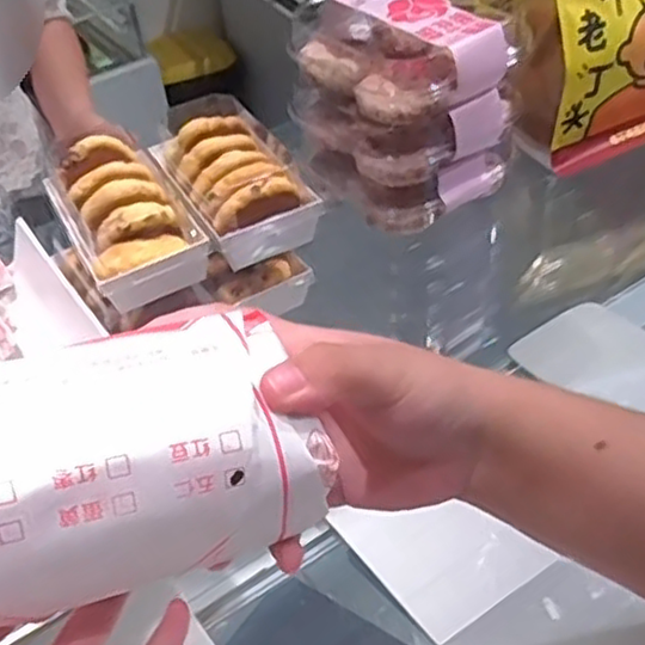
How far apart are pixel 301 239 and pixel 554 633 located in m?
0.291

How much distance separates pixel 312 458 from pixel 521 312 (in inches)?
25.24

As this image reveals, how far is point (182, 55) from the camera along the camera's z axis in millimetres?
2418

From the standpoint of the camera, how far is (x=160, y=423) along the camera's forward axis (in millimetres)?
244

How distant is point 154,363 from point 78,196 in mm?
311

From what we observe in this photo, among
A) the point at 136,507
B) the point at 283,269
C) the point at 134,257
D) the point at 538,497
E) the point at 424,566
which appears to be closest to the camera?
the point at 136,507

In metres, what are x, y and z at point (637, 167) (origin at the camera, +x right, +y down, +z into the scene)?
(0.292, -0.142, 0.759)

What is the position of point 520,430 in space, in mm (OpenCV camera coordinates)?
(79, 43, 316)

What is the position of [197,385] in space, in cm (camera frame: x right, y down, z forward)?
(-4.0, 2.0, 25.5)

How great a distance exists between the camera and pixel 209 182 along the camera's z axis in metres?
0.535

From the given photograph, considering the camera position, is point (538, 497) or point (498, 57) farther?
point (498, 57)

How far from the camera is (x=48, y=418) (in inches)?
9.34

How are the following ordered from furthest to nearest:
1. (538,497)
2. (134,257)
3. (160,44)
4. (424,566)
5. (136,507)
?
(160,44) > (424,566) > (134,257) > (538,497) > (136,507)

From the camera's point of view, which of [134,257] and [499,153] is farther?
[499,153]

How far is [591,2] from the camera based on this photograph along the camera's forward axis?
63.1 centimetres

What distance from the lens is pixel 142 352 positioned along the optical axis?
0.862 feet

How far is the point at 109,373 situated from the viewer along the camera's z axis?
254 millimetres

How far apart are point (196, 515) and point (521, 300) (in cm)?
66.4

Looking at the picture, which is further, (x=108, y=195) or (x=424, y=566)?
(x=424, y=566)

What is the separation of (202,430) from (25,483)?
54 millimetres

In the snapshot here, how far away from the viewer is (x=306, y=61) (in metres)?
0.626

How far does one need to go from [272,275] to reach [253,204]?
0.079 meters

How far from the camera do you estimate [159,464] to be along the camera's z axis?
0.239 m
